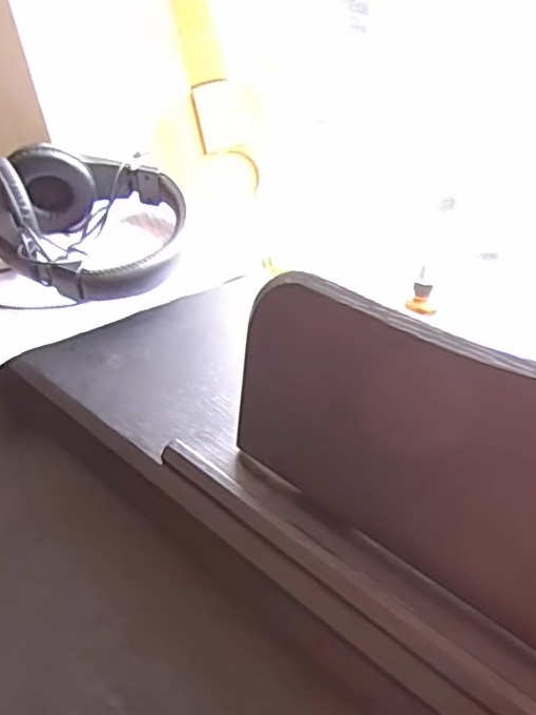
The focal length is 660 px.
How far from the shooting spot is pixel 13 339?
1.826 ft

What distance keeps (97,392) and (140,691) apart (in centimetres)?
19.9

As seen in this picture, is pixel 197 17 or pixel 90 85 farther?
pixel 90 85

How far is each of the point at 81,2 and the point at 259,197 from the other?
0.867 ft

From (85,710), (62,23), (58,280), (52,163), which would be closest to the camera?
(85,710)

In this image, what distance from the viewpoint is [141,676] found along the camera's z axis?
1.264 feet

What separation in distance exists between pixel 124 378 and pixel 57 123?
1.217 feet

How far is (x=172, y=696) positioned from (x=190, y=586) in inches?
2.98

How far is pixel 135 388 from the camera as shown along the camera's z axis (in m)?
0.469

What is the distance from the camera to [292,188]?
0.695 m

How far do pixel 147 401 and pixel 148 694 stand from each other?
0.619 feet

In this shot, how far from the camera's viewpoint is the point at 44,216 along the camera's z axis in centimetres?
62.7

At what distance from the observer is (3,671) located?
0.400m

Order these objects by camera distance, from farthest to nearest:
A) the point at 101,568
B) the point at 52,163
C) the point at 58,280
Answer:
1. the point at 52,163
2. the point at 58,280
3. the point at 101,568

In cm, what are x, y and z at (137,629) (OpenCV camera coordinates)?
(-8.4, 17.4, 40.9)

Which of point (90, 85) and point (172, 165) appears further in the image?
point (90, 85)

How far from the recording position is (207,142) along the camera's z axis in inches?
26.42

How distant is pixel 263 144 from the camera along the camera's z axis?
68.1 centimetres

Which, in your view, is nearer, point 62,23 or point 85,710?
point 85,710

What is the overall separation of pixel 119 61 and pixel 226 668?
638 millimetres

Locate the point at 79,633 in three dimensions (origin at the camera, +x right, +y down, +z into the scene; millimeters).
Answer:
(-121, 177, 410)

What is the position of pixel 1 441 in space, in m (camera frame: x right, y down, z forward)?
(-0.212, 0.067, 0.520)

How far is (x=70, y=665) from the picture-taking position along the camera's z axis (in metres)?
0.398
